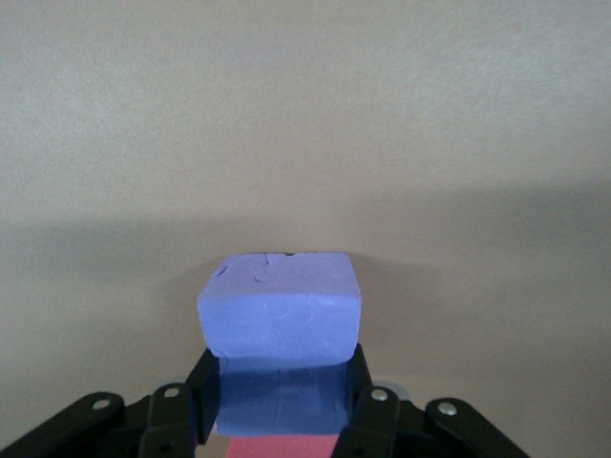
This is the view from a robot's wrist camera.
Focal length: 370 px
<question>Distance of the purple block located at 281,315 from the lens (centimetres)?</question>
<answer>13.1</answer>
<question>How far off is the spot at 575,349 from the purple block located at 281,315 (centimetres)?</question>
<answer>17.0</answer>
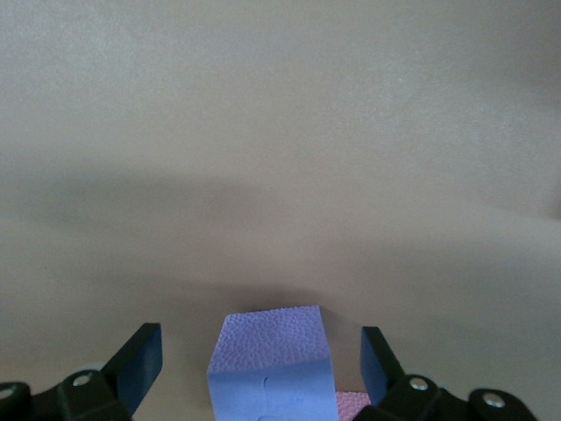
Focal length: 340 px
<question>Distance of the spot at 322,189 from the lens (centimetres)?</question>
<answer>19.6</answer>
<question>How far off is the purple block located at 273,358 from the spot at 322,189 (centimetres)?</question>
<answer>9.4</answer>
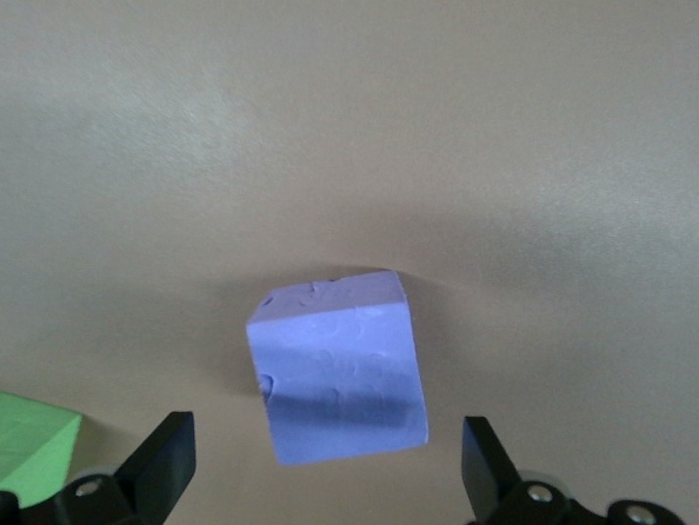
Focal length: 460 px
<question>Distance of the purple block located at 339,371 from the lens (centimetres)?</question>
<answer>16.9</answer>
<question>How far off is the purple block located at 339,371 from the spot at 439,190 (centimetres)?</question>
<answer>9.8</answer>
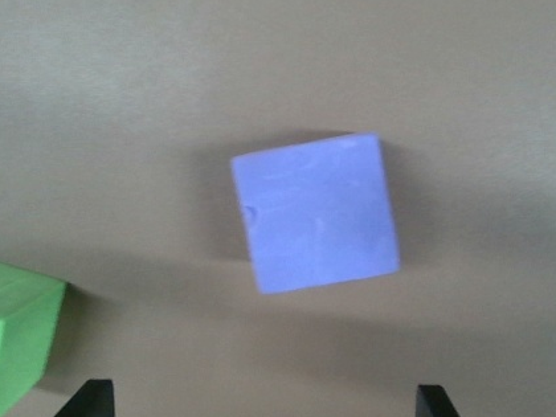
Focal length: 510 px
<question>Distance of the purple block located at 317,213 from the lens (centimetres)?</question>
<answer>21.0</answer>
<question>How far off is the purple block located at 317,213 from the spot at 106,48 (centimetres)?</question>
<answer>14.1</answer>
